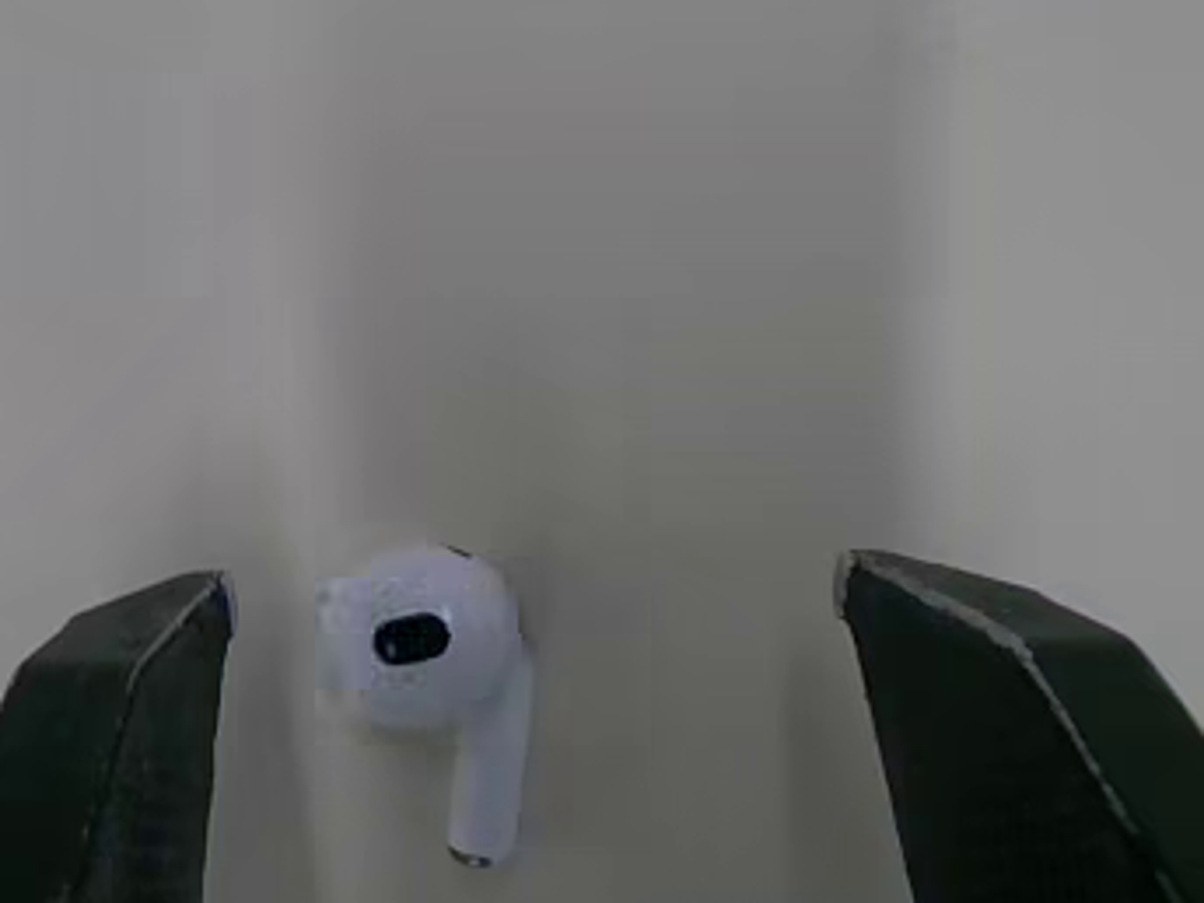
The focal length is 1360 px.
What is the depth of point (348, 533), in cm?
12.7
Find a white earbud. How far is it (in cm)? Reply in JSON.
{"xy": [421, 649], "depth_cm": 12.4}
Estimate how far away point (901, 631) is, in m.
0.096
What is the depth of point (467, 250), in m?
0.125
